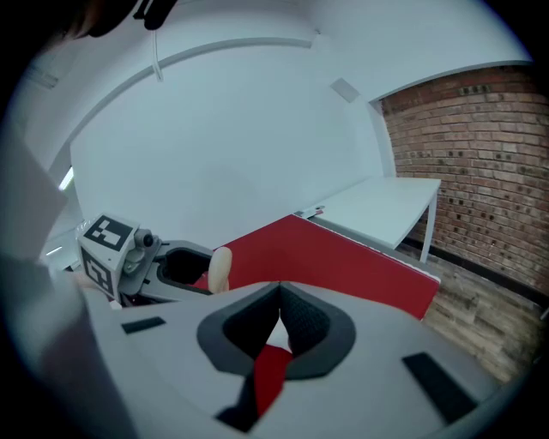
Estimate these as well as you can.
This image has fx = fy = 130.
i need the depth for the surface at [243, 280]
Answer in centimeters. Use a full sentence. From the lens, the surface at [243, 280] is about 44.0 centimeters away.
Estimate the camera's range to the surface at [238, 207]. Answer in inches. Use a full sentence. The surface at [238, 207] appears at a camera distance of 31.7 inches.
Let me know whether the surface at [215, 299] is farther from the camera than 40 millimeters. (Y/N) Y
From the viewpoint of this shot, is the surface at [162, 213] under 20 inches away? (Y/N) N
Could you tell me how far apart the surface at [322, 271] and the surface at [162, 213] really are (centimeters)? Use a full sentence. As the crow flies, the surface at [322, 271] to the surface at [162, 213] is 94.1 centimeters.
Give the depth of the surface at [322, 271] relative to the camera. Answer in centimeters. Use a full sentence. The camera is separated from the surface at [322, 271] by 36.3 centimeters.
